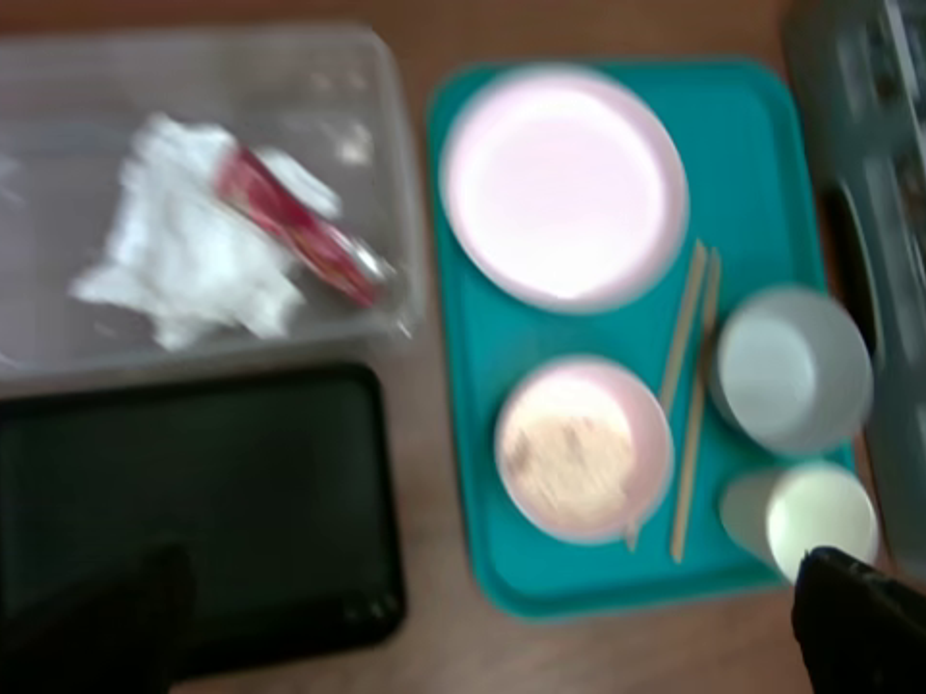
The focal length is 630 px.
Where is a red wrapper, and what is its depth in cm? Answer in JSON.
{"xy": [249, 189], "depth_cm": 41.1}
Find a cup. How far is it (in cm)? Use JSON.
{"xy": [793, 509], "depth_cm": 39.9}
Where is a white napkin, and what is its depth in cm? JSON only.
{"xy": [193, 268], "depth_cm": 39.5}
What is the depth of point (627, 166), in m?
0.495
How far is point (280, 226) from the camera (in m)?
0.410
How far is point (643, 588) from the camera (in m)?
0.462
